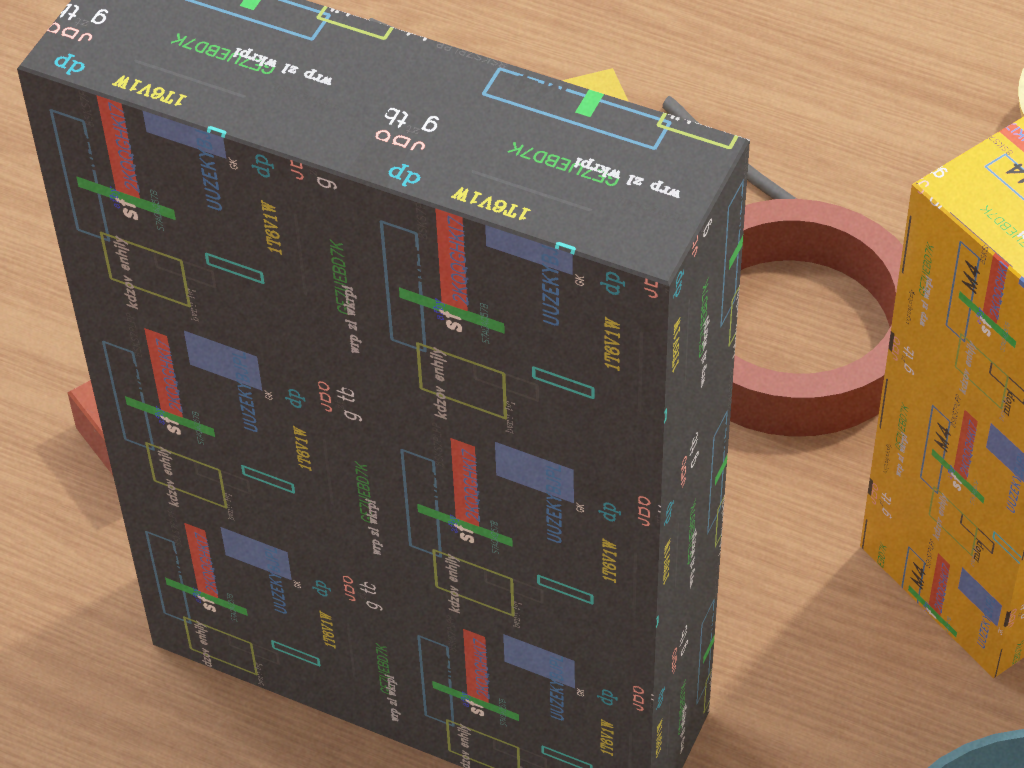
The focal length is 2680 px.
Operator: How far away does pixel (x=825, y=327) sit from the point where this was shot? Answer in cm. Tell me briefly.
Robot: Depth: 104 centimetres.
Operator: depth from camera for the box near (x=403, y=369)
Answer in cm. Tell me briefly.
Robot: Around 75 centimetres.
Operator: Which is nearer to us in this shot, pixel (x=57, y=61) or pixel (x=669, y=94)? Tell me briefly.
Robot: Pixel (x=57, y=61) is closer to the camera.
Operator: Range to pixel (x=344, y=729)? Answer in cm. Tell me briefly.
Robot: Maybe 93 centimetres.
